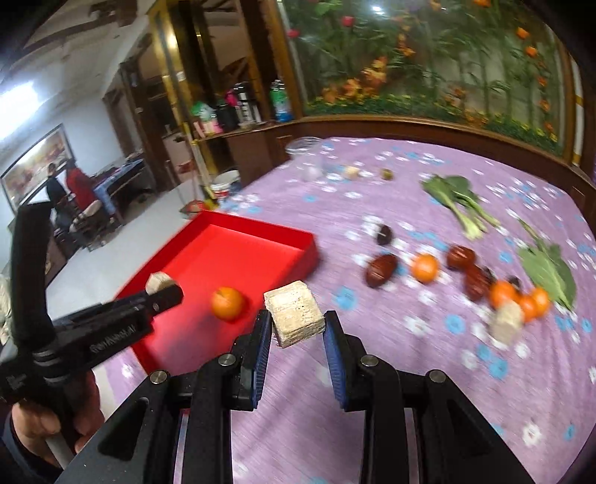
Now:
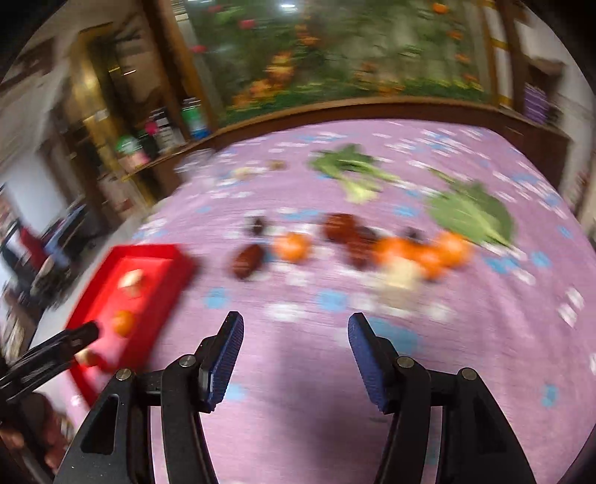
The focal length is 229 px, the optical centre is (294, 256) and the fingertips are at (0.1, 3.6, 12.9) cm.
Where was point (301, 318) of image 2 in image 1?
[431, 335]
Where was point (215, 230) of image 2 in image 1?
[330, 225]
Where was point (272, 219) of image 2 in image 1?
[396, 231]
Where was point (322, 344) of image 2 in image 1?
[447, 361]
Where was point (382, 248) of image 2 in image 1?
[497, 288]
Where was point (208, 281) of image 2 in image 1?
[334, 279]
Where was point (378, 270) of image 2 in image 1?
[489, 306]
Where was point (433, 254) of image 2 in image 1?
[529, 303]
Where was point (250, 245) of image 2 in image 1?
[384, 254]
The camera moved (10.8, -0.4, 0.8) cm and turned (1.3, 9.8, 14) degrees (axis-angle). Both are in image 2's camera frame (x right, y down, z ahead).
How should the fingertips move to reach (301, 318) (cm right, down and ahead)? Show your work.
Match in image 1: (431, 335)
Lens distortion: too large to triangulate
Depth by eye ≈ 19.7 cm
Right of the camera = (x - centre x) · depth / focal length = (301 - 294) · 19.7 / 229 = 0.6 cm
Down from the camera = (y - centre y) · depth / focal length = (318 - 256) · 19.7 / 229 = 5.3 cm
From the fingertips = (right, down, depth) - fingertips = (0.6, 5.3, 19.7) - (0.1, 3.6, 12.9) = (0.5, 1.7, 6.8) cm
Would the fingertips close on that exact spot? no
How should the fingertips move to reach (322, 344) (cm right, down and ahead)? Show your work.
Match in image 1: (447, 361)
Lens distortion: too large to triangulate
Depth by eye ≈ 17.4 cm
Right of the camera ≈ 2.2 cm
Down from the camera ≈ 7.1 cm
From the fingertips = (right, down, depth) - fingertips = (2.2, 7.1, 17.4) - (0.1, 3.6, 12.9) = (2.1, 3.5, 4.5) cm
Would the fingertips close on that exact spot? no
